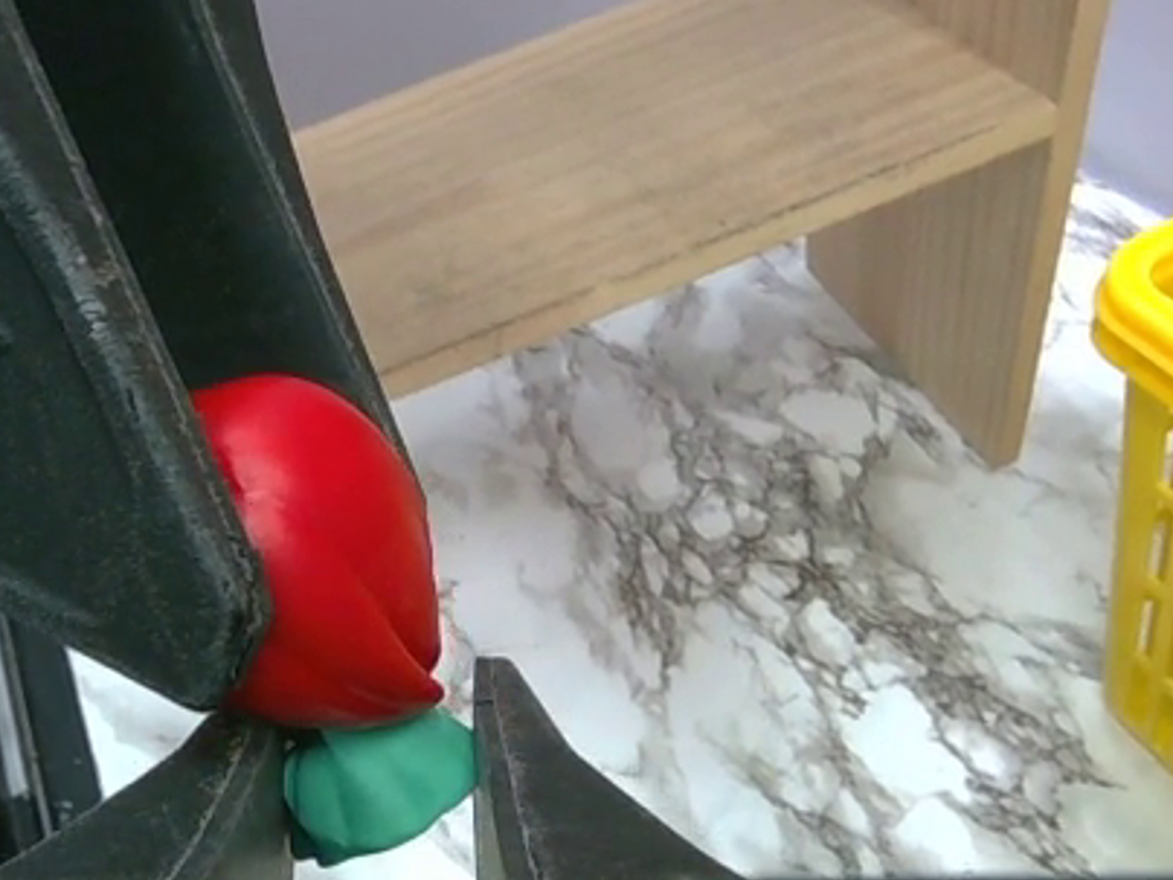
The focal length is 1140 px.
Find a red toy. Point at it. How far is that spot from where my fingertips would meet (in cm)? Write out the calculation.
Where the fingertips would meet: pixel (387, 685), depth ≈ 14.9 cm
Red toy: pixel (326, 492), depth ≈ 10.9 cm
Ahead = object depth - fingertip depth = 10.9 - 14.9 = -4.0 cm
Right of the fingertips ≈ -0.4 cm
Down from the fingertips ≈ -2.4 cm
Straight-line distance = √(ahead² + right² + down²) = √((-4.0)² + (-0.4)² + (-2.4)²) = 4.7 cm
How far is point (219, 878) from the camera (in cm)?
8.4
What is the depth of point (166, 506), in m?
0.097
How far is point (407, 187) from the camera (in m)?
0.514
